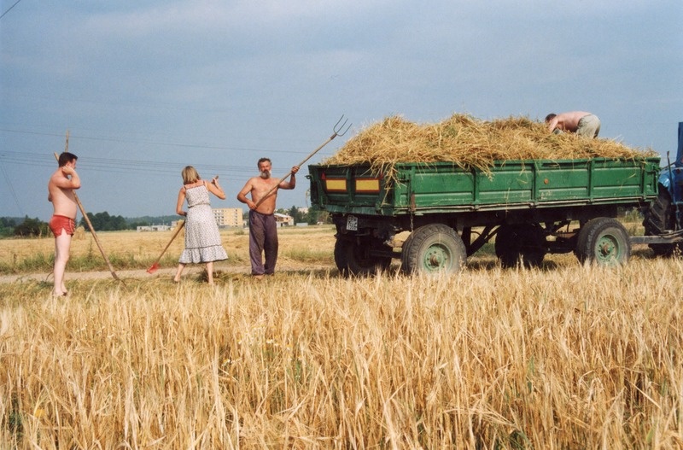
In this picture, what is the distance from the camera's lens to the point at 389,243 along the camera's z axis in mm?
9625

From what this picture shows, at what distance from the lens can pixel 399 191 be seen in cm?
909

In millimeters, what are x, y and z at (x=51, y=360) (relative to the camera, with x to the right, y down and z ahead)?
(-1663, 779, 4293)

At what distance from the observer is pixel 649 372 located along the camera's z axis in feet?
12.3

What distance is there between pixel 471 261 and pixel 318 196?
405cm

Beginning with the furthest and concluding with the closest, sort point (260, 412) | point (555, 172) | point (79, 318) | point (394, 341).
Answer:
point (555, 172) > point (79, 318) > point (394, 341) > point (260, 412)

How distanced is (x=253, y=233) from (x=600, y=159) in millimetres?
5121

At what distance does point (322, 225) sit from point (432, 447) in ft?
141

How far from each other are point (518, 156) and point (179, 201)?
15.4 ft

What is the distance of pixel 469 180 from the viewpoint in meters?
9.64

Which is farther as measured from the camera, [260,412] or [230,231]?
[230,231]

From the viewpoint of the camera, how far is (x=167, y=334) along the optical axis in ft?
16.3

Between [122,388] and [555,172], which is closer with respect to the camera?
[122,388]

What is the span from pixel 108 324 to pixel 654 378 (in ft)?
11.8

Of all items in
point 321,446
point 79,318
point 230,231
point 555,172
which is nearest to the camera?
point 321,446

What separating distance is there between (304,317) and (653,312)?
2412 mm

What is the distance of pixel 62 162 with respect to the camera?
910 centimetres

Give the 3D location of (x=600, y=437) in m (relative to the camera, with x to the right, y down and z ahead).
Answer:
(1.00, 0.82, 2.89)

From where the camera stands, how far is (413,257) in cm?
935

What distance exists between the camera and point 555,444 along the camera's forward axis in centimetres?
300

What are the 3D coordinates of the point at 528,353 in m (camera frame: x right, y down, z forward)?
(1.03, 0.71, 4.13)

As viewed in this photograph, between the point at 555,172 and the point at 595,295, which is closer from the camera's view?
the point at 595,295

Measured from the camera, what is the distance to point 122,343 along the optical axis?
4711mm
